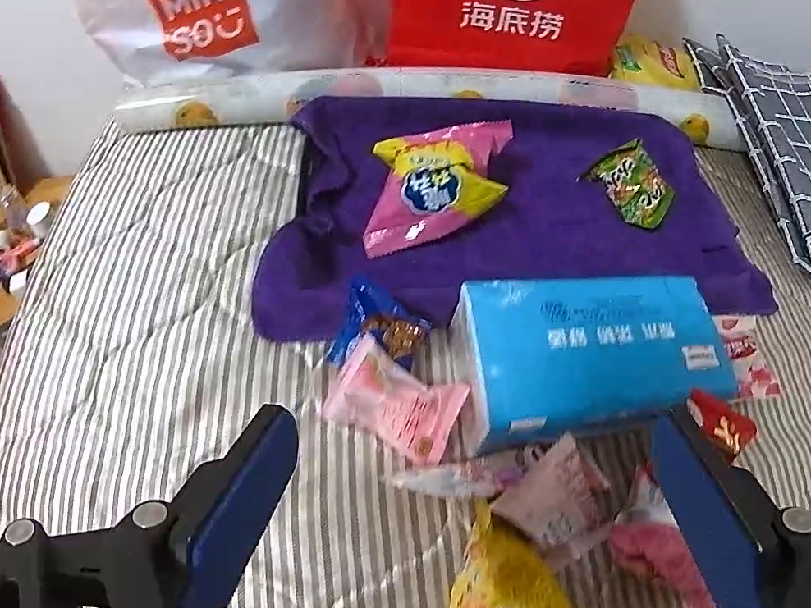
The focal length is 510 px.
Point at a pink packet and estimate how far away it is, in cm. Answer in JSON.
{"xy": [396, 405], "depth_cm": 26.1}
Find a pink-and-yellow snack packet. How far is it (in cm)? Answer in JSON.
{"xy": [428, 196], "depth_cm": 33.4}
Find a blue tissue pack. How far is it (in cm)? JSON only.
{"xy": [597, 352], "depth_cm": 26.0}
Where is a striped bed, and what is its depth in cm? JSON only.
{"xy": [137, 294], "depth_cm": 30.0}
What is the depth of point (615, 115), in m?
0.457
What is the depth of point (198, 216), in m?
0.350
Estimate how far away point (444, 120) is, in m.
0.428
